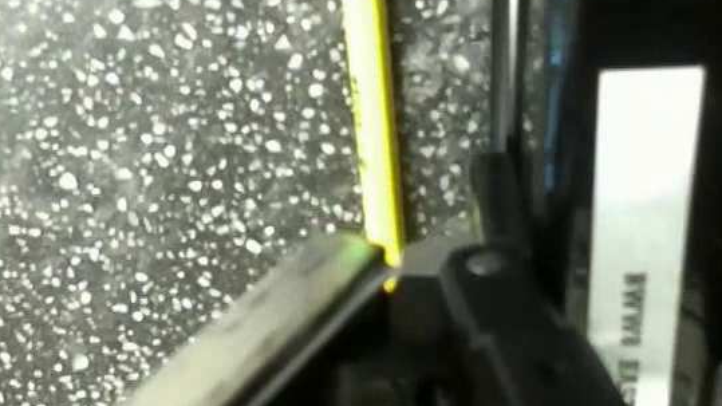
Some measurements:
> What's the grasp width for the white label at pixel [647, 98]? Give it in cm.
1.3 centimetres
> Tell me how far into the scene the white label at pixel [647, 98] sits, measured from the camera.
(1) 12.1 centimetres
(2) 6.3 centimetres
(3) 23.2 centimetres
1
